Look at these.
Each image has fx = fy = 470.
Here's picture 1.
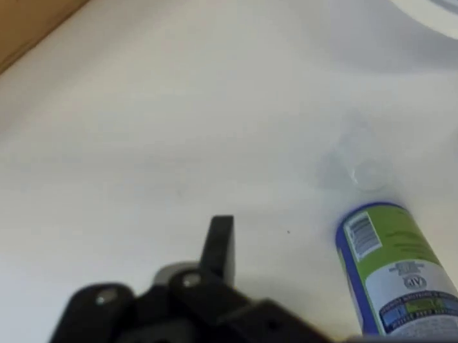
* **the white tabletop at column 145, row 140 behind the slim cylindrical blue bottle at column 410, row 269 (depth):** 40 millimetres.
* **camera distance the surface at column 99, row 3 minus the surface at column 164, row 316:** 118 millimetres.
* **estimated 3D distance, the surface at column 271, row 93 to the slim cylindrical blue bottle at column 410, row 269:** 114 millimetres.
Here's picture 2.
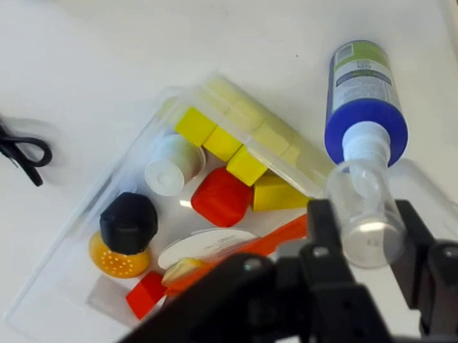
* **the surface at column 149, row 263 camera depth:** 542 millimetres.
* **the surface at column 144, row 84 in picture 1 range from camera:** 248 millimetres.
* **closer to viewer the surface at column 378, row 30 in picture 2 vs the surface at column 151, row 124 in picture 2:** The surface at column 378, row 30 in picture 2.
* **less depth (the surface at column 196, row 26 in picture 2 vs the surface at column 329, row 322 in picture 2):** The surface at column 329, row 322 in picture 2.
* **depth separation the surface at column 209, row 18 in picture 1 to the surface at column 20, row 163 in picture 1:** 38 millimetres.
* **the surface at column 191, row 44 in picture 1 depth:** 238 millimetres.
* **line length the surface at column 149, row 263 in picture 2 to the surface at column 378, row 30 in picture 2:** 345 millimetres.
